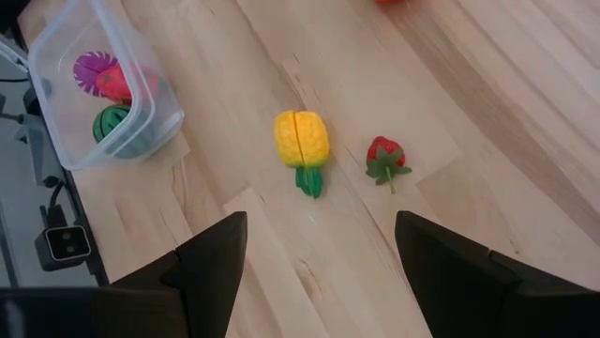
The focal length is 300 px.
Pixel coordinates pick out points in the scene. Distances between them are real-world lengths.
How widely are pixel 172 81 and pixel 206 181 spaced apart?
0.141m

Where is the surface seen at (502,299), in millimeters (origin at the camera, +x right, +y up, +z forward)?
(41, -26, 61)

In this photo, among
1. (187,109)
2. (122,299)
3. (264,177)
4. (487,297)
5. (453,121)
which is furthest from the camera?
(187,109)

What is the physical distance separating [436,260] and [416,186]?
0.193 meters

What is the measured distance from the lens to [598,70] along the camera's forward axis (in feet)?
0.737

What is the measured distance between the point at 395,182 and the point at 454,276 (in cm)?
20.2

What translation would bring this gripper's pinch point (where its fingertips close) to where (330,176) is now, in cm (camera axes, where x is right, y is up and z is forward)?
(2.1, 1.4, 18.4)

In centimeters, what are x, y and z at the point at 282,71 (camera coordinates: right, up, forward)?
(-1.6, 10.5, 32.2)

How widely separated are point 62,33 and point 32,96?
7.36 inches

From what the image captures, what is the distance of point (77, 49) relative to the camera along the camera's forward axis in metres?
0.369

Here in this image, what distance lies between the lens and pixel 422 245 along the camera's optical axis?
0.089 meters

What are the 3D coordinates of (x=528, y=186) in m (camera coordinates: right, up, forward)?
(0.179, -0.011, 0.234)

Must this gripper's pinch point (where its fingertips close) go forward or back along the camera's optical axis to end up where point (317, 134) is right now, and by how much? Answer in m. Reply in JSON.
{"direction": "forward", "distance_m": 0.154}

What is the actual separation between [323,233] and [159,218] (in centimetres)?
20.5

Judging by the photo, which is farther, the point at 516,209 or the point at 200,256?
the point at 516,209

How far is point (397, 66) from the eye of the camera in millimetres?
279

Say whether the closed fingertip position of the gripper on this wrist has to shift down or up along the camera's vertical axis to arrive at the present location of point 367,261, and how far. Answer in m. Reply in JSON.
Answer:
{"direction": "down", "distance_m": 0.062}

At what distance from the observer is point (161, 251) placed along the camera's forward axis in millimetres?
360

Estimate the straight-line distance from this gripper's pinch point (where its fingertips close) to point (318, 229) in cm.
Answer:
18.7

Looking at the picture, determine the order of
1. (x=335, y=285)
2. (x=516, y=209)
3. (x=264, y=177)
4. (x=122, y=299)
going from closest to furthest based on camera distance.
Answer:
(x=122, y=299) → (x=516, y=209) → (x=335, y=285) → (x=264, y=177)

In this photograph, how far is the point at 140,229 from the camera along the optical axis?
376 mm

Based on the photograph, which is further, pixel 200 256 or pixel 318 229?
pixel 318 229

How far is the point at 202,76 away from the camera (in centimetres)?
36.1

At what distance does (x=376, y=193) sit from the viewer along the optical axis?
27.6 centimetres

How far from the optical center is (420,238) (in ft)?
0.296

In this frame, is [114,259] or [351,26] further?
[114,259]

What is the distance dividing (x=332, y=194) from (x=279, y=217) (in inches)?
2.32
